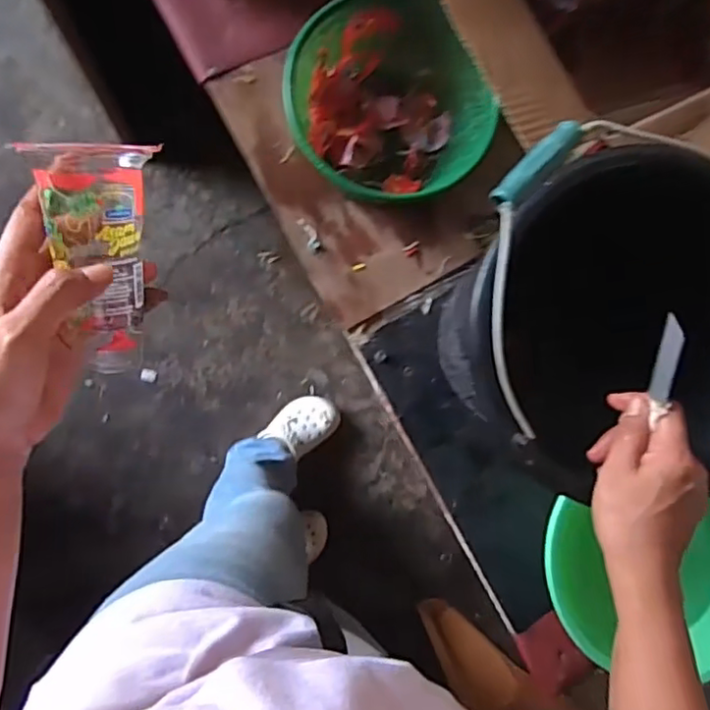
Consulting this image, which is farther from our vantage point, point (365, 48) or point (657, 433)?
point (365, 48)

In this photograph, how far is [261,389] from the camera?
4.314ft

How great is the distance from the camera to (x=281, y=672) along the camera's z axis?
300 millimetres

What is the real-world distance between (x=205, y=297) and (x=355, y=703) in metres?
1.098

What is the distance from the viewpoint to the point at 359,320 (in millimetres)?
652

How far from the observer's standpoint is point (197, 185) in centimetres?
129.8

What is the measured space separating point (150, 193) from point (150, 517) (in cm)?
67.4

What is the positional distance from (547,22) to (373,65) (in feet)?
0.587

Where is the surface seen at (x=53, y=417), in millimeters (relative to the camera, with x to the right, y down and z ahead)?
(-166, 35, 342)

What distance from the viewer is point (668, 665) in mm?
388

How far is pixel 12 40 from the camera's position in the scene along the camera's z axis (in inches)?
51.12

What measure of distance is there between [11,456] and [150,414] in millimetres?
1003

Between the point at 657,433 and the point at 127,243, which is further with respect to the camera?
the point at 657,433

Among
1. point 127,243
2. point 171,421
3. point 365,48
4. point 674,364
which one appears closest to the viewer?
point 127,243

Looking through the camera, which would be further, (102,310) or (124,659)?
(124,659)

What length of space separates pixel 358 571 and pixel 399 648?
0.554 ft

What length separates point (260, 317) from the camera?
1326 mm

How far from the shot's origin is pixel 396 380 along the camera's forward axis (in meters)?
0.657

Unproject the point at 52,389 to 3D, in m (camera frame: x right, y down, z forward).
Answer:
(-0.165, 0.019, 0.337)

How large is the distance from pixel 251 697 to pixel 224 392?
3.489 ft

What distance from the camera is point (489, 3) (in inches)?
20.64

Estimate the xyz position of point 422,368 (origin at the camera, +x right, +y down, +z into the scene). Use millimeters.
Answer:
(73, 15, 663)

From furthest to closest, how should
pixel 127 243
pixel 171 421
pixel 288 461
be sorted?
pixel 171 421, pixel 288 461, pixel 127 243
